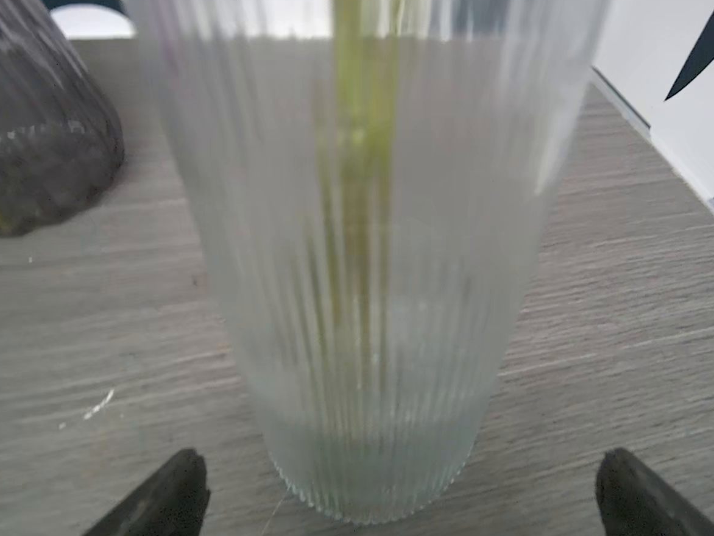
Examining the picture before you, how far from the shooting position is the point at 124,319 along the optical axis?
0.660 feet

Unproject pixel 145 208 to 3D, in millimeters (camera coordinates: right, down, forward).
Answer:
(-114, -32, 240)

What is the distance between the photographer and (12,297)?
0.210 m

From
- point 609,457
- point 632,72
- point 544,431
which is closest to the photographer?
point 609,457

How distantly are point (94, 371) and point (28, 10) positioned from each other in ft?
0.503

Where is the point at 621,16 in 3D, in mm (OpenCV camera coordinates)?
(268, -237, 365)

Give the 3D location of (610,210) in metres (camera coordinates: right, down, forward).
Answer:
(0.159, -0.033, 0.236)

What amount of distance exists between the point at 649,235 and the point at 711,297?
4.4 cm

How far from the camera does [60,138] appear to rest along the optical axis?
0.718ft

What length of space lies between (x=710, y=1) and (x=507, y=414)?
1.151 ft

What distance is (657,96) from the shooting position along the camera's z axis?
0.325 m

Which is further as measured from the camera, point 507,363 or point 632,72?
point 632,72

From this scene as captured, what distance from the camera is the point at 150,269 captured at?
216 mm

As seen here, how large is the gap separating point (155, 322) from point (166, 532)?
0.419 feet

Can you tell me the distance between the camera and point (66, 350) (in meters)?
0.195

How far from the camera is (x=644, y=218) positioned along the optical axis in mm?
231

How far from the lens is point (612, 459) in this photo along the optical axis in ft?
0.277

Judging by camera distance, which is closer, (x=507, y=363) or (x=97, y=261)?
(x=507, y=363)

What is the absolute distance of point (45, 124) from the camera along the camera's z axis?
0.212 metres

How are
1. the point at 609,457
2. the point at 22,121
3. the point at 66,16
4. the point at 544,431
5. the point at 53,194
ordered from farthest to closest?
the point at 66,16 > the point at 53,194 > the point at 22,121 > the point at 544,431 > the point at 609,457

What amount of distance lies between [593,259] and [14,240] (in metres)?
0.304

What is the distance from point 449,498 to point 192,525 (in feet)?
0.301

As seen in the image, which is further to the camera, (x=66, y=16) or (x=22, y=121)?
(x=66, y=16)
